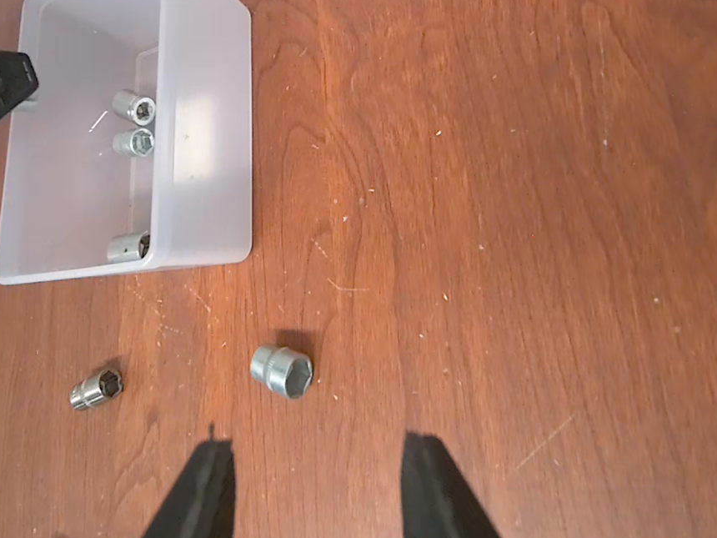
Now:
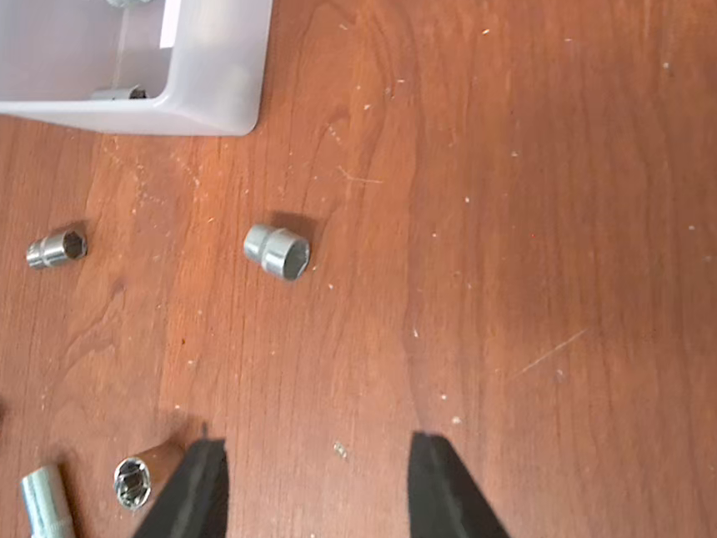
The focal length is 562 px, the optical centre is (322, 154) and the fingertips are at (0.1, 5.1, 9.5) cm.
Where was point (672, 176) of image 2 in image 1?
[629, 250]
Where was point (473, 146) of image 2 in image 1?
[443, 244]
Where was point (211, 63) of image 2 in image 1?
[196, 209]
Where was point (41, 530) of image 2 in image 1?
out of view
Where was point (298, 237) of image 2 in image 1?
[298, 354]
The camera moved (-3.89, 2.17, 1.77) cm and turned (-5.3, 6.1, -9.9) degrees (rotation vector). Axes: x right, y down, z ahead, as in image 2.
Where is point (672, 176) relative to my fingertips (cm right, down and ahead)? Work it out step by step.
Match in image 1: (629, 250)
Lens distortion: small
Without the rotation = (629, 250) rotated by (5.3, -6.1, 9.9) degrees = (537, 237)
Shift in x = 537 − 672 = -135 px
Pixels from centre = 537 − 322 = 215 px
Depth = (focal length × move right − pixels from centre × move ahead) ÷ shift = (562 × (-3.89) − 215 × 1.77) ÷ (-135) = (-2186.18 − 380.55) ÷ (-135) = -2566.73 ÷ (-135) = 19.0 cm
Right of the camera = (x − centre x) × depth ÷ focal length = (672 − 322) × 19.0 ÷ 562 = 11.8 cm
Down from the camera = (y − centre y) × depth ÷ focal length = (176 − 154) × 19.0 ÷ 562 = 0.7 cm
From the fingertips = (right, down, depth) − fingertips = (11.8, 0.7, 19.0) − (0.1, 5.1, 9.5) = (11.7, -4.4, 9.5) cm
Between the fingers? no
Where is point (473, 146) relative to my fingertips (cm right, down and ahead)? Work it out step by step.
Match in image 1: (443, 244)
Lens distortion: small
Without the rotation = (443, 244) rotated by (5.3, -6.1, 9.9) degrees = (368, 204)
Shift in x = 368 − 473 = -105 px
Pixels from centre = 368 − 322 = 46 px
Depth = (focal length × move right − pixels from centre × move ahead) ÷ shift = (562 × (-3.89) − 46 × 1.77) ÷ (-105) = (-2186.18 − 81.42) ÷ (-105) = -2267.6 ÷ (-105) = 21.6 cm
Right of the camera = (x − centre x) × depth ÷ focal length = (473 − 322) × 21.6 ÷ 562 = 5.8 cm
Down from the camera = (y − centre y) × depth ÷ focal length = (146 − 154) × 21.6 ÷ 562 = -0.3 cm
From the fingertips = (right, down, depth) − fingertips = (5.8, -0.3, 21.6) − (0.1, 5.1, 9.5) = (5.7, -5.4, 12.1) cm
Between the fingers? no
